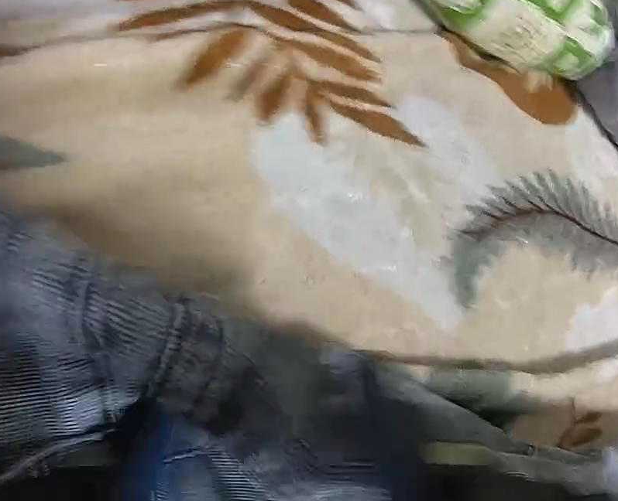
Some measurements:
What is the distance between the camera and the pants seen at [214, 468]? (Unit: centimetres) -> 12.1
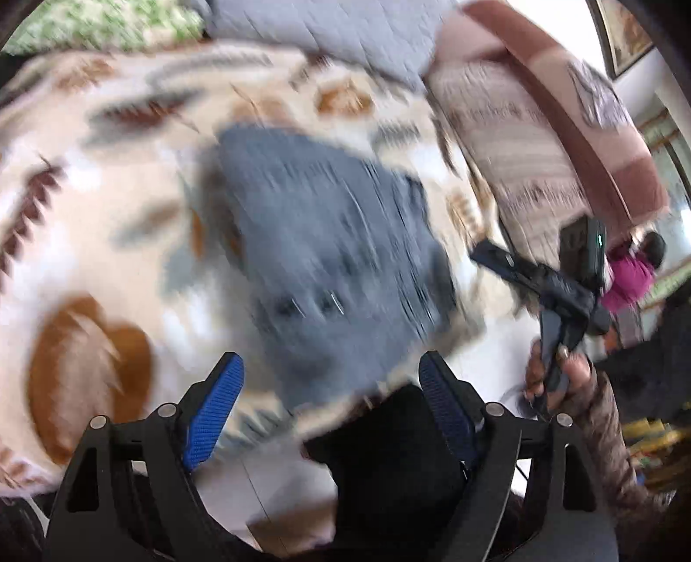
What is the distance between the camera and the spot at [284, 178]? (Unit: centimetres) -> 19.0
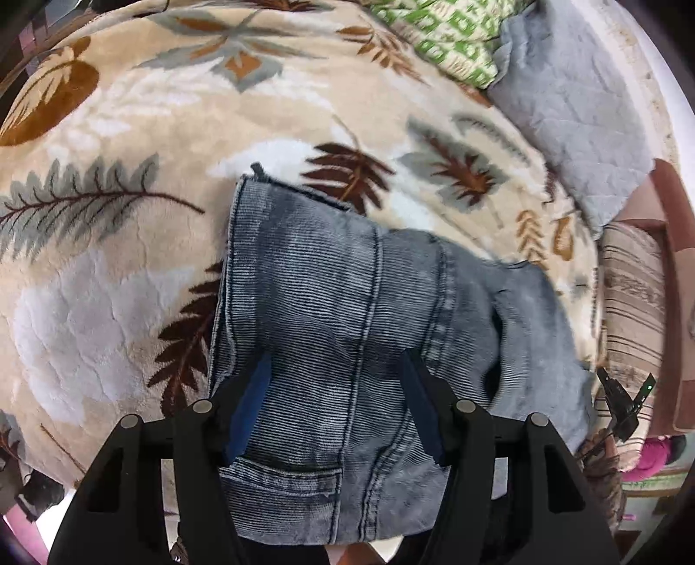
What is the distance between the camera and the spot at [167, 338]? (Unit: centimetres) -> 10.9
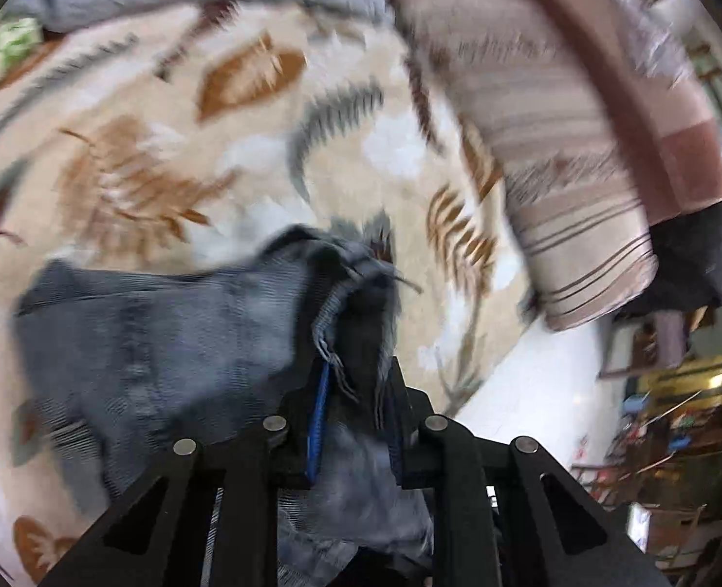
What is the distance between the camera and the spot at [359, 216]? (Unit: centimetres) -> 26.9
